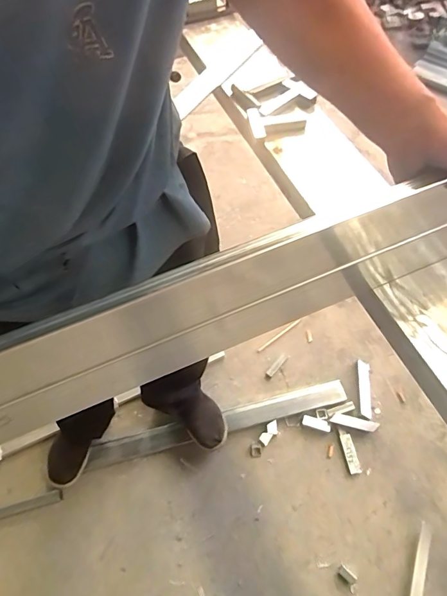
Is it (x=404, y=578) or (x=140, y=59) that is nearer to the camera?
(x=140, y=59)

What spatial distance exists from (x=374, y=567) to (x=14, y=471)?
1.008 metres

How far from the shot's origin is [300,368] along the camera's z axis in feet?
4.388

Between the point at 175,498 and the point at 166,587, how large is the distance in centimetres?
20.6

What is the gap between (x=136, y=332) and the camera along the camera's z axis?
143.8 centimetres

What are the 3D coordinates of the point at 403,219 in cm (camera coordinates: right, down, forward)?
(29.1, -12.7, 68.7)

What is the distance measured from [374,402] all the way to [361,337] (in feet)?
0.684

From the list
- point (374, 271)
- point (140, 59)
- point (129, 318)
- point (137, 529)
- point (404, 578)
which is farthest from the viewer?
point (129, 318)

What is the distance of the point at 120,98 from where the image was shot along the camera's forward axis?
10.89 inches

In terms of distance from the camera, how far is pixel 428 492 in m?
1.136

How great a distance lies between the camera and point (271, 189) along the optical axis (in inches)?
68.76

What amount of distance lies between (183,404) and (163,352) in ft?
0.907

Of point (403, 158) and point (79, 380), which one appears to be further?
point (79, 380)

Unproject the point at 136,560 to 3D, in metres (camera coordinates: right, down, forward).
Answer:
(-0.226, 0.684, 1.107)

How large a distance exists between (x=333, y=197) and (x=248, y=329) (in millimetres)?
657

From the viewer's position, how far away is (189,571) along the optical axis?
1080 millimetres

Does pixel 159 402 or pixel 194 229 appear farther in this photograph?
pixel 159 402

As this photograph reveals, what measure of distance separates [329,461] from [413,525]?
0.822 feet

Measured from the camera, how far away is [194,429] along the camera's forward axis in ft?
3.794

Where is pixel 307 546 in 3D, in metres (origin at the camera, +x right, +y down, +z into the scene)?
(0.215, 0.639, 1.093)

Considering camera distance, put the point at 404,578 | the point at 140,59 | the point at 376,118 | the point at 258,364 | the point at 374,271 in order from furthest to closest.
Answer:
the point at 258,364 → the point at 404,578 → the point at 374,271 → the point at 376,118 → the point at 140,59

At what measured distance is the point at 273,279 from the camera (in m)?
1.416

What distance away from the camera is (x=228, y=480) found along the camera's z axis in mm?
1164
